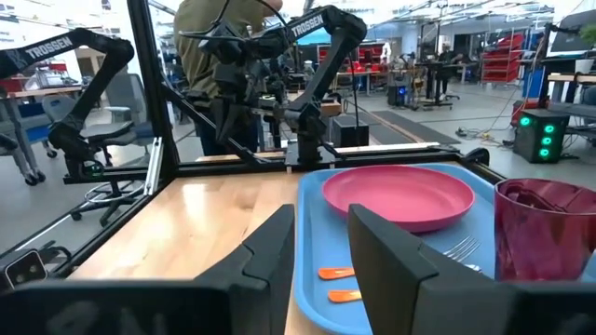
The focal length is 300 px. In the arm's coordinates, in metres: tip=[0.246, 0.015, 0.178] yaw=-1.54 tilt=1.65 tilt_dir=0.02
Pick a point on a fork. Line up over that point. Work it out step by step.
Fork: at (340, 296)
Spot straight below the gripper: below the picture
Offset right in the picture ≈ 0.021 m
Offset up in the picture ≈ 0.173 m
Picture right, in the arm's axes = (cos(yaw), sin(yaw)) = (cos(-1.54), sin(-1.54)) = (0.031, -1.000)
Picture up, in the arm's axes = (-sin(yaw), cos(yaw)) = (1.000, 0.031)
Move = offset right × picture right + offset up × picture up = 0.021 × (0.031, -1.000) + 0.173 × (1.000, 0.031) = (0.174, -0.016) m
Target = tip + move = (0.246, 0.015) + (0.174, -0.016) = (0.420, -0.001) m
Distance to move = √(0.174² + (-0.016)²) = 0.175 m
Lined up before the move (within 0.02 m)? 0.175 ≥ 0.02, so no
